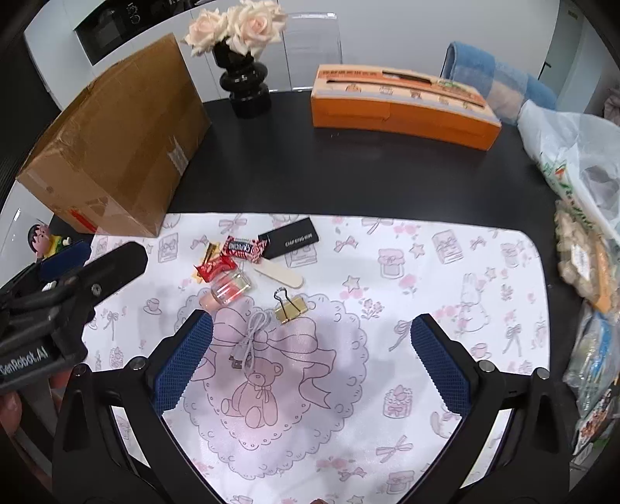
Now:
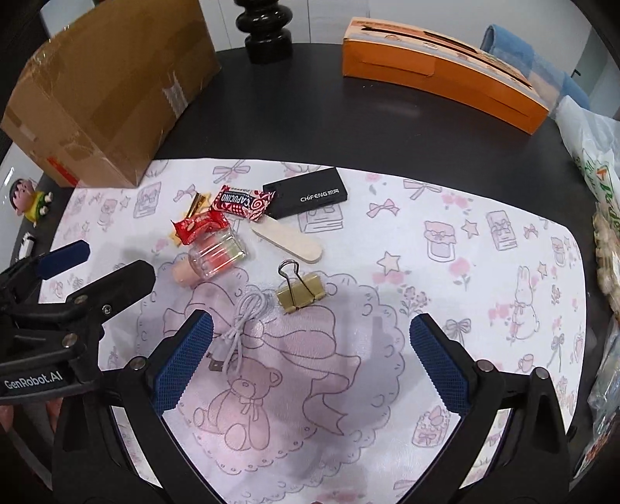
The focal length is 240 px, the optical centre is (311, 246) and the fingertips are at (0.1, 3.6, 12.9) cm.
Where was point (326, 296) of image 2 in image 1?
[308, 310]
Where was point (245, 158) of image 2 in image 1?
[241, 212]
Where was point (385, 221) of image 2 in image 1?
[348, 253]
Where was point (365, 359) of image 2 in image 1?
[339, 352]
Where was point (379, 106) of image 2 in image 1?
[345, 151]
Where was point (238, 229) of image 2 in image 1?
[244, 269]
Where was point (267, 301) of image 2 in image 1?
[268, 317]
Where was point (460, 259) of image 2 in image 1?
[408, 275]
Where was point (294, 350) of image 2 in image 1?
[289, 349]
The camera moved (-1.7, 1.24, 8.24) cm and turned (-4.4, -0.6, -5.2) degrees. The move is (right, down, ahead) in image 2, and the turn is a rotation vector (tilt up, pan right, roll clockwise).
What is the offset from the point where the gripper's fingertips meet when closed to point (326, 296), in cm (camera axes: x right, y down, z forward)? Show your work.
Match in image 1: (308, 310)
Lens distortion: small
With the camera's turn undone = (308, 310) rotated by (4.4, 0.6, 5.2) degrees = (306, 290)
Shift in x = 306 - 326 = -20 px
Pixels from centre = 306 - 311 = -5 px
Depth = (focal length * move right - pixels from centre * move ahead) / shift = (240 * (-1.7) - (-5) * 8.24) / (-20) = (-408 - (-41.2)) / (-20) = -366.8 / (-20) = 18.3 cm
Right of the camera = (x - centre x) * depth / focal length = (326 - 311) * 18.3 / 240 = 1.1 cm
Down from the camera = (y - centre y) * depth / focal length = (296 - 246) * 18.3 / 240 = 3.8 cm
From the fingertips = (right, down, depth) - fingertips = (1.1, 3.8, 18.3) - (0.1, 3.6, 12.9) = (1.0, 0.2, 5.4) cm
Would the fingertips close on that exact spot? no
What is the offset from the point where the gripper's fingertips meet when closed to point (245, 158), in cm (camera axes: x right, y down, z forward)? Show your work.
Match in image 1: (241, 212)
Lens distortion: too large to triangulate
Estimated depth ≈ 22.9 cm
Right of the camera ≈ -6.8 cm
Down from the camera ≈ -9.1 cm
From the fingertips = (right, down, depth) - fingertips = (-6.8, -9.1, 22.9) - (0.1, 3.6, 12.9) = (-6.9, -12.7, 10.0) cm
Would the fingertips close on that exact spot? no
